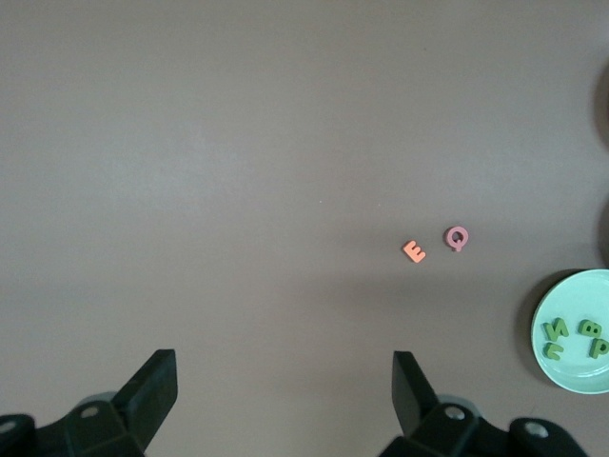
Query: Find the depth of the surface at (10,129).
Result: About 54.3 cm.
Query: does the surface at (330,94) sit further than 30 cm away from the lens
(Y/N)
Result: Y.
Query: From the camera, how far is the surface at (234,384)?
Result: About 58.6 cm.
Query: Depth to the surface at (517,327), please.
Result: About 59.1 cm.
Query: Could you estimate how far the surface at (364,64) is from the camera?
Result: About 55.0 cm.
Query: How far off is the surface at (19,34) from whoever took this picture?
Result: About 53.2 cm.
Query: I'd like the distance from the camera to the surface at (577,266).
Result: About 58.5 cm.
